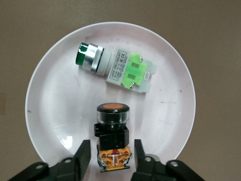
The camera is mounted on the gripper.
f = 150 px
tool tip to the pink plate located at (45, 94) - 0.09m.
